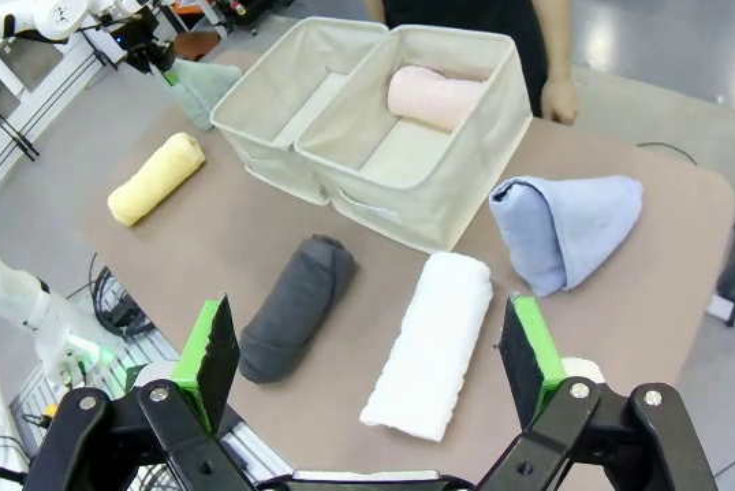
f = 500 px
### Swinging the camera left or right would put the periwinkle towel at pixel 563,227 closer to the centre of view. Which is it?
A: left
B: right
B

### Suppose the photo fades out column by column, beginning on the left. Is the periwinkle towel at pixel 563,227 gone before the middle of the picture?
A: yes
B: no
B

